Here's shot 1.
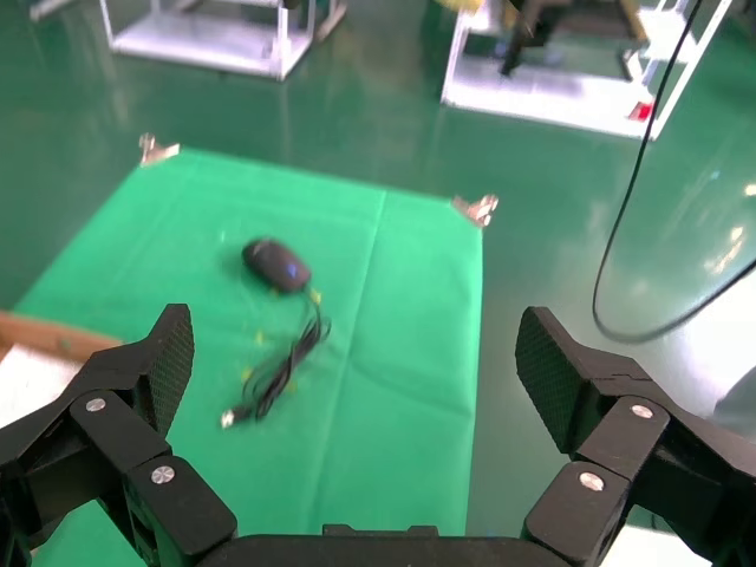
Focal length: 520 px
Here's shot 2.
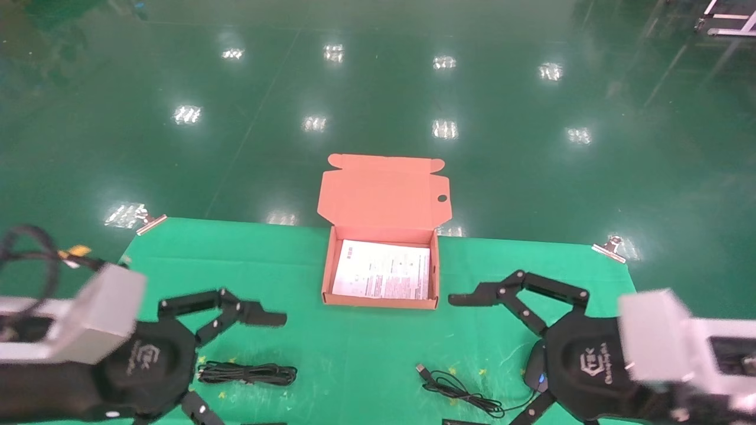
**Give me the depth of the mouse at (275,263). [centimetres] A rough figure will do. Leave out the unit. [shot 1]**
66

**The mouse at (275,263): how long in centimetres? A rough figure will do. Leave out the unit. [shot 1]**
9

